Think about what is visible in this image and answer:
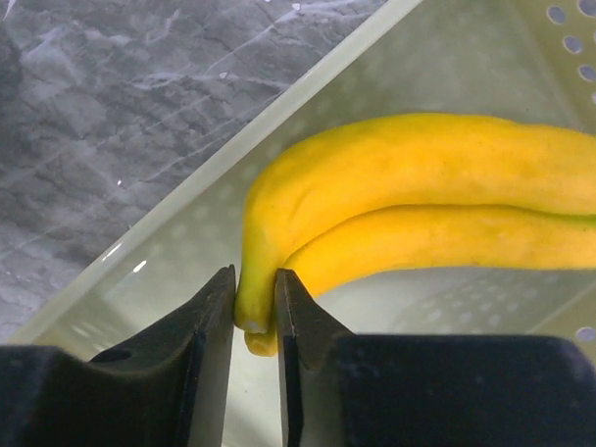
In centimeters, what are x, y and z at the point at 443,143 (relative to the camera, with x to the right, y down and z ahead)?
(5.4, -3.0, 16.2)

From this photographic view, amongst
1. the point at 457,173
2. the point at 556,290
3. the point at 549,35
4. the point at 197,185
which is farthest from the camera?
the point at 556,290

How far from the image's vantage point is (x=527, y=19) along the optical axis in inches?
7.68

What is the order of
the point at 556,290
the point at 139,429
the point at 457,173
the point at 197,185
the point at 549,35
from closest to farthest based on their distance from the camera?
1. the point at 139,429
2. the point at 197,185
3. the point at 457,173
4. the point at 549,35
5. the point at 556,290

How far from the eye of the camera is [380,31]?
11.3cm

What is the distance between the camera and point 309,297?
109 mm

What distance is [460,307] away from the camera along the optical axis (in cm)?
24.2

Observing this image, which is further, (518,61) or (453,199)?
(518,61)

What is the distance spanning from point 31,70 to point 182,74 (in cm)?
6.4

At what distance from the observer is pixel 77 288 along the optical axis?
123 millimetres

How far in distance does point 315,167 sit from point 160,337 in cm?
8.9

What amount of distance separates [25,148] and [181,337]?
154 millimetres

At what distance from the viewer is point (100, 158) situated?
0.625ft

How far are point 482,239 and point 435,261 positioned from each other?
0.068 feet

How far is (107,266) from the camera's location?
0.401 ft

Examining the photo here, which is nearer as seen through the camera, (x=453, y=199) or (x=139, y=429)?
(x=139, y=429)

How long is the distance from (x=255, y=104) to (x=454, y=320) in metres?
0.161

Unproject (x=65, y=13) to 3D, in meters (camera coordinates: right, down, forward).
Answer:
(-0.097, -0.088, 0.171)

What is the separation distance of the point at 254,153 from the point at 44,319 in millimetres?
112

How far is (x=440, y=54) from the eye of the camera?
0.198 metres

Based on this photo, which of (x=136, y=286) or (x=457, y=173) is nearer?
(x=457, y=173)

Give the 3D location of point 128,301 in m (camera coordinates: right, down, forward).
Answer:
(-0.087, 0.040, 0.212)

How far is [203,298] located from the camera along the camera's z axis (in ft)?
0.357
